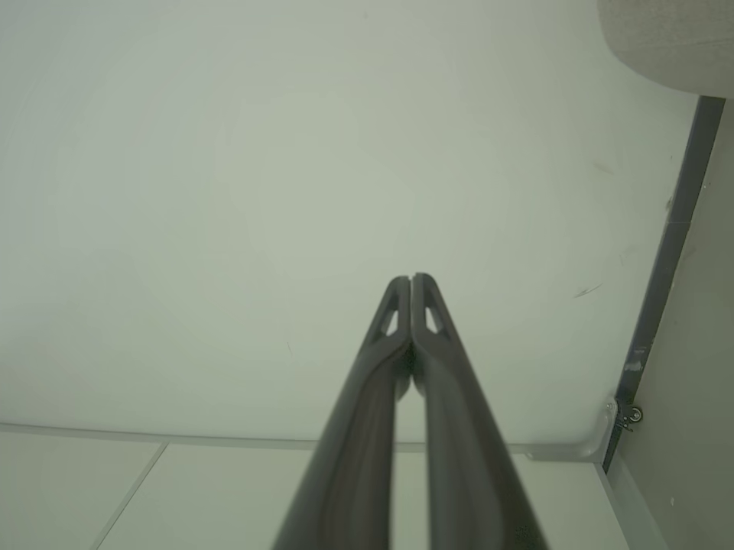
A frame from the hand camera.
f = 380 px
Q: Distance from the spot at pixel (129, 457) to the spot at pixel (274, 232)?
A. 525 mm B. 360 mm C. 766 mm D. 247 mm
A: C
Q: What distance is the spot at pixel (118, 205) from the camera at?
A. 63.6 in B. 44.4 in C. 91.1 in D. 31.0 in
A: D
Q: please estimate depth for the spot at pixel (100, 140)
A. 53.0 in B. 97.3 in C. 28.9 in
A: C
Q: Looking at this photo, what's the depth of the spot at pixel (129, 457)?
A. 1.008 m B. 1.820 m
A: A
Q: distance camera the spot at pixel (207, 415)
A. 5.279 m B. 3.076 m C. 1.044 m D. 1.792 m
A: C
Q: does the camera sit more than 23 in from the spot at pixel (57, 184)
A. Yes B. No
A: A
